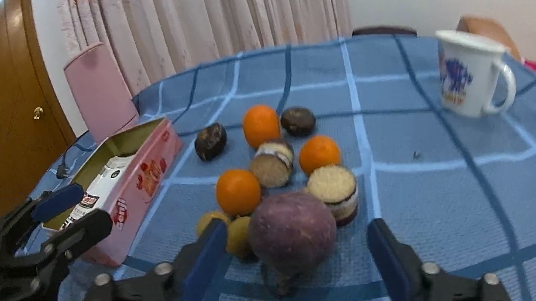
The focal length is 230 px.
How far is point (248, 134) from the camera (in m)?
0.227
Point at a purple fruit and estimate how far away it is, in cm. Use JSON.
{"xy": [293, 228], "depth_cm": 10.8}
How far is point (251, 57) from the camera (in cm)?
42.1
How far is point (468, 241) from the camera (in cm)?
11.7
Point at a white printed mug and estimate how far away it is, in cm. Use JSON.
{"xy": [471, 64], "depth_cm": 18.5}
